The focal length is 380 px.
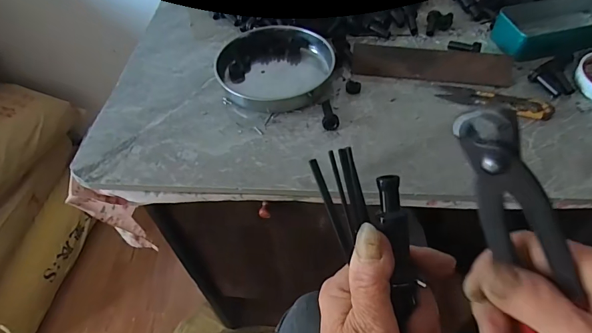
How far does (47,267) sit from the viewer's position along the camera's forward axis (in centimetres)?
108.6

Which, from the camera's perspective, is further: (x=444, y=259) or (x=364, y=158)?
(x=364, y=158)

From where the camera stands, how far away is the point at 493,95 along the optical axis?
0.435 m

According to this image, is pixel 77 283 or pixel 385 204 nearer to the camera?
pixel 385 204

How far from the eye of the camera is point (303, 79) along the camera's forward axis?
47.8 cm

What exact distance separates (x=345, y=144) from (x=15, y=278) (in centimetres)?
105.3

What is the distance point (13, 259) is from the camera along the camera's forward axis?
1.011 m

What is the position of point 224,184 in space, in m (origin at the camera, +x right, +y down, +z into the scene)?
(-0.070, 0.017, 0.377)

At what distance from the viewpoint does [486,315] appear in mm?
205

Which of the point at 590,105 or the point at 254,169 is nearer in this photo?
the point at 254,169

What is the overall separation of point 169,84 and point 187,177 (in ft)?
0.522

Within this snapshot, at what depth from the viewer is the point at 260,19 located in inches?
21.57

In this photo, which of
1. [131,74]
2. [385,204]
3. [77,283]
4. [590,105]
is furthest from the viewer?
[77,283]

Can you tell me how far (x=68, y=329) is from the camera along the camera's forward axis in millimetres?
1067

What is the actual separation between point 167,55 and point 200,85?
0.083 metres

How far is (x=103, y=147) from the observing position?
42.2 cm

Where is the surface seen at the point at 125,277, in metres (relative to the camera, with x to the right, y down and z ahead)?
(-0.517, 0.338, 1.161)

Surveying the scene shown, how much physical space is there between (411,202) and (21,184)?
3.536 feet

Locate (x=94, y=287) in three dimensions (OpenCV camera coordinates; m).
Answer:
(-0.603, 0.361, 1.144)

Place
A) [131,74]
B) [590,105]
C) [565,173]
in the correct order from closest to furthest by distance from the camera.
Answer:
1. [565,173]
2. [590,105]
3. [131,74]

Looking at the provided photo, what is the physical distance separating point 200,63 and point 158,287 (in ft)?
2.763

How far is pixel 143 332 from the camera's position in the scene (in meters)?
1.066

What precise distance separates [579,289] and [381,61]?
0.348 metres
